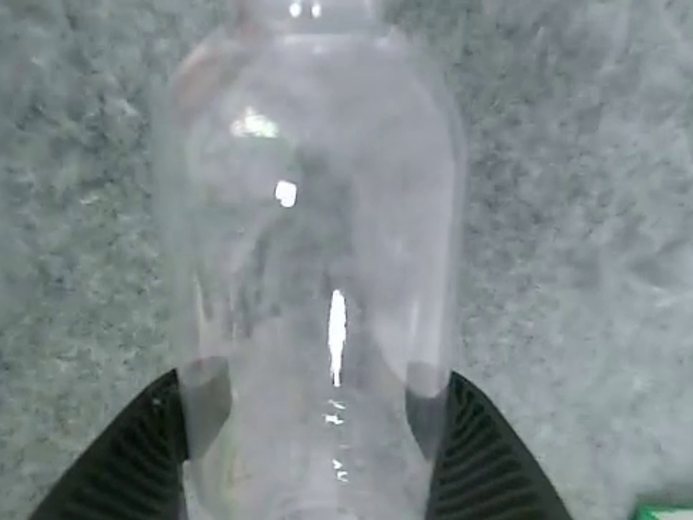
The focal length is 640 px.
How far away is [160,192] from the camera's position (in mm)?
165

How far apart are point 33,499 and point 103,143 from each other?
10.0 cm

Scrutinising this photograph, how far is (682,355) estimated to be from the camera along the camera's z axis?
9.50 inches

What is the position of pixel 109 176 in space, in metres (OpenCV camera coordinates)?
(-0.061, -0.021, 0.166)

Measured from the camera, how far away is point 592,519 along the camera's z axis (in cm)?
24.5

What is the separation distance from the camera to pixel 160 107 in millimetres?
164

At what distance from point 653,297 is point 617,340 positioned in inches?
0.79

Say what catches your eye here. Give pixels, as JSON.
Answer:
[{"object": "clear bottle", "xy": [313, 192]}]

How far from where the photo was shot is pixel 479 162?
0.198 metres

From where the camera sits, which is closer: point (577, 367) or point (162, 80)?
point (162, 80)

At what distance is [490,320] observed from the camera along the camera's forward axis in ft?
0.695

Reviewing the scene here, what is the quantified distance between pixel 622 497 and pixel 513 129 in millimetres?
151

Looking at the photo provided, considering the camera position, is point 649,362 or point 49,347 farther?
point 649,362

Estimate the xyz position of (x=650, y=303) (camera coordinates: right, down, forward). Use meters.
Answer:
(0.109, 0.016, 0.231)

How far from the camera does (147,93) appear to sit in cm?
16.5

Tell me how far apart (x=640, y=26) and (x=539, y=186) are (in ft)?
0.195

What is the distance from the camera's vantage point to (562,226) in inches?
8.38
